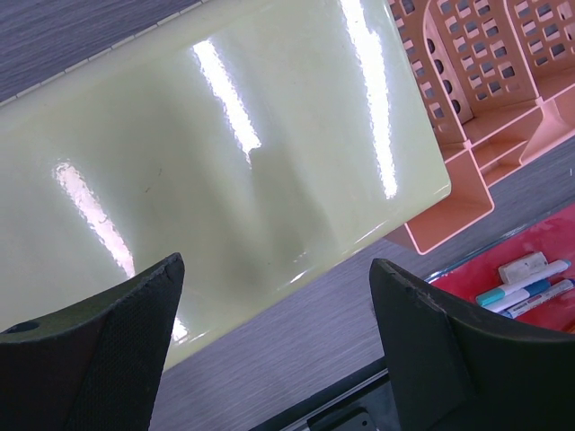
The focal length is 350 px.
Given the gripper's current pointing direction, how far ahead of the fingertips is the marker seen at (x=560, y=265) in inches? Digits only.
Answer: 5.3
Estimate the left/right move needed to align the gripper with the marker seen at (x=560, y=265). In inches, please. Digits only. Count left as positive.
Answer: -12.8
